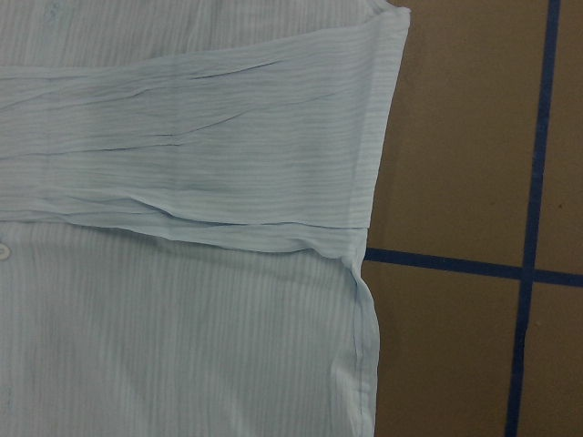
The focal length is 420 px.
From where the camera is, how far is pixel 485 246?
1.071 feet

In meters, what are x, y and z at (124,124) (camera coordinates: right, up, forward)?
(-0.126, 0.070, 0.315)

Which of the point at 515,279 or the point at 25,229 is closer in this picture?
the point at 25,229

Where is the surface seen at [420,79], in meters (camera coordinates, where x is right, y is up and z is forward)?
(0.101, 0.109, 0.333)

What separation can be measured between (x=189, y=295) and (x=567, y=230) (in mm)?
297

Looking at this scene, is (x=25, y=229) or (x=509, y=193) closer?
(x=25, y=229)

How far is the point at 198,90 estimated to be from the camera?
32.0 cm

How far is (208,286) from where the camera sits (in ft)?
1.024

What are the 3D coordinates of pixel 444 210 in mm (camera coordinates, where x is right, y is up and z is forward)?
(118, 5, 327)

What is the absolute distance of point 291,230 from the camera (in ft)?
1.025

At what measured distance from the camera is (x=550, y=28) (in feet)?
1.121

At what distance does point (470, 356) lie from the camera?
321 millimetres

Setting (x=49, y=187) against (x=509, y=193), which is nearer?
(x=49, y=187)

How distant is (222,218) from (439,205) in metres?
0.167

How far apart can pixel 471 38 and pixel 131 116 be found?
27.3 centimetres

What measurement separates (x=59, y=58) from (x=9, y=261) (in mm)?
155

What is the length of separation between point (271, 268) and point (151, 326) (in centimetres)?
9.7

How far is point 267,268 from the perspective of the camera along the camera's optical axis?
12.38 inches

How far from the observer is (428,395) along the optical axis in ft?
1.041

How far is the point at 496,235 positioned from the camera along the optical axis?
0.327 meters

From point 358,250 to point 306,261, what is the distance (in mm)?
40
